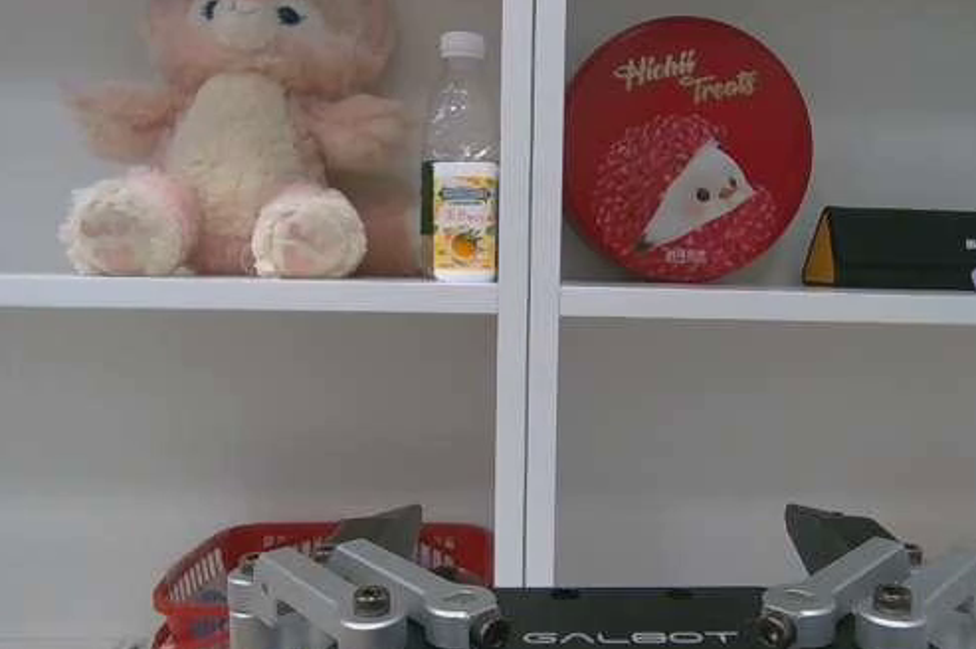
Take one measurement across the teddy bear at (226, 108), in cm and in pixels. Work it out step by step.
Real span ≈ 24.3 cm
Opposite edges: (72, 105), (403, 112)
Apparent span = √((403 − 72)² + (112 − 105)²) = 331 px
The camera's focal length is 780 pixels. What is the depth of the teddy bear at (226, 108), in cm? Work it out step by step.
Distance from the camera = focal length × real span ÷ apparent span = 780 × 24.3 ÷ 331 = 57.3 cm
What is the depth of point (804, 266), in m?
0.693
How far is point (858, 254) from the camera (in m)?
0.635
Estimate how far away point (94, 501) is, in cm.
71.1
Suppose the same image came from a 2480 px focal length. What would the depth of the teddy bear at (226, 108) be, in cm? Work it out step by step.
Distance from the camera = focal length × real span ÷ apparent span = 2480 × 24.3 ÷ 331 = 182.1 cm
